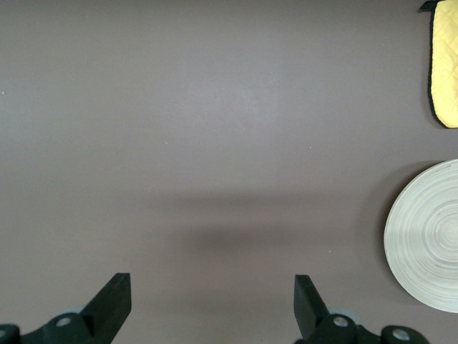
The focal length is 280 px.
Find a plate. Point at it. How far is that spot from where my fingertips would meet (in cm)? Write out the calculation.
Where the fingertips would meet: at (213, 280), depth ≈ 16.4 cm
Plate: at (422, 222), depth ≈ 52.3 cm
Ahead = object depth − fingertip depth = 52.3 − 16.4 = 35.9 cm
Right of the fingertips ≈ 37.4 cm
Down from the fingertips ≈ 2.8 cm
Total distance = √(ahead² + right² + down²) = √(35.9² + 37.4² + 2.8²) = 51.9 cm
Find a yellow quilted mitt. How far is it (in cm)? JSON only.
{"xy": [444, 44], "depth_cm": 49.0}
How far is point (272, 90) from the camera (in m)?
0.521
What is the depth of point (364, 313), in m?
0.570
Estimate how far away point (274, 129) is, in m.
0.530
